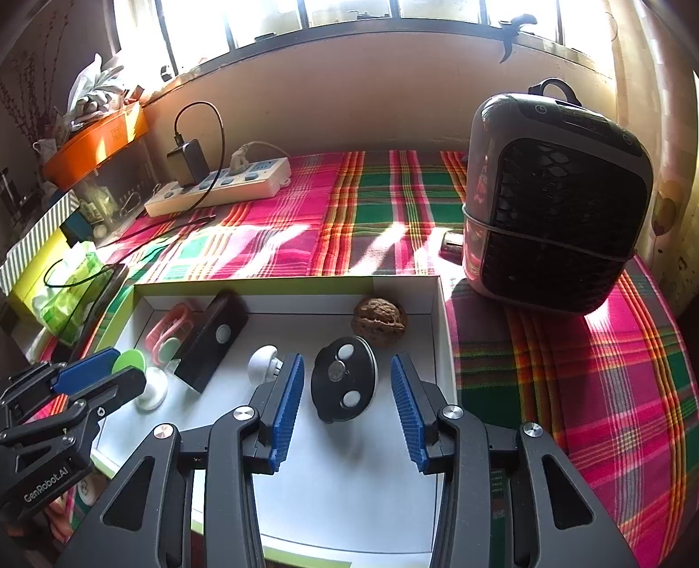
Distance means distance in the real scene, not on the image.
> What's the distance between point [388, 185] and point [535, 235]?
I get 21.5 centimetres.
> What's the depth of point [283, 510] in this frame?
Roughly 10.2 centimetres.
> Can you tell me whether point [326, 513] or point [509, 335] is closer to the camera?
Should be point [326, 513].
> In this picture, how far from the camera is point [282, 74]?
Looks like 34.9 centimetres.
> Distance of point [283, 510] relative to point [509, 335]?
Roughly 16.8 centimetres.
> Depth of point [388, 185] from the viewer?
Roughly 30.9 centimetres.
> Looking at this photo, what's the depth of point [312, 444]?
12.7 centimetres from the camera.
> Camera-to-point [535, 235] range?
About 12.1 centimetres from the camera.
